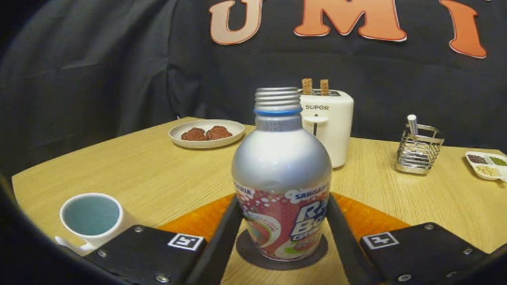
How much jaw opening does the uncapped bottle require in meters?
=> About 0.058 metres.
What's the depth of the uncapped bottle in this frame in meters?
=> About 0.102 metres.
